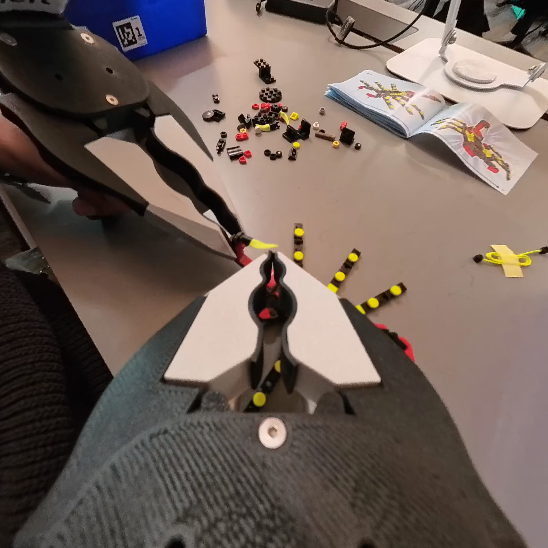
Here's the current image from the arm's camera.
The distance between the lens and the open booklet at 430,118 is 308 millimetres.
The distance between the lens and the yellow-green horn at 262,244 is 170 millimetres.
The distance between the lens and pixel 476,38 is 420 millimetres.
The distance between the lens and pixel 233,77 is 341 millimetres.
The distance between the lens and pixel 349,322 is 83 millimetres.
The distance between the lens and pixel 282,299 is 110 millimetres.
